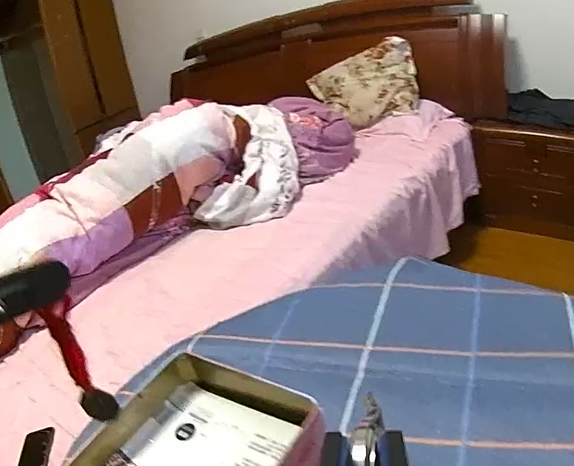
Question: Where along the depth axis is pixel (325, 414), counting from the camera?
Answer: ~0.31m

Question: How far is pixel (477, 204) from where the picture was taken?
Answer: ~1.68m

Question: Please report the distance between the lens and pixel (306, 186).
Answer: ~1.26m

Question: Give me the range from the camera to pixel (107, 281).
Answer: ~1.01m

